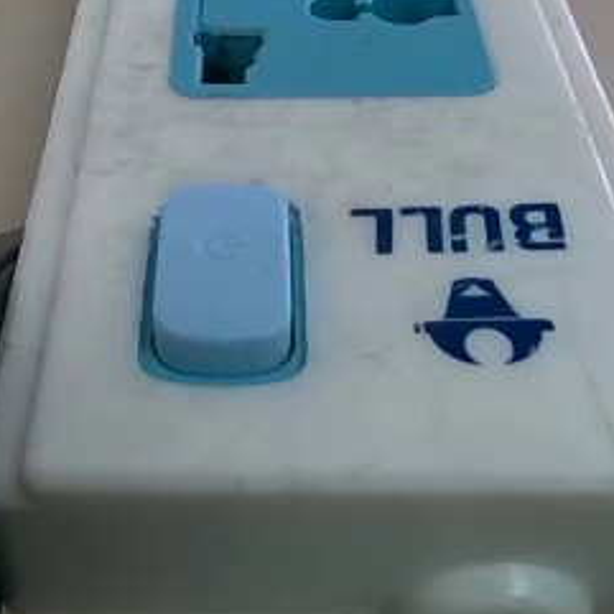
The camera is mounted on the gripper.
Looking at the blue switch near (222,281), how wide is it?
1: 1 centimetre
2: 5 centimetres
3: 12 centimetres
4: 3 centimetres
1
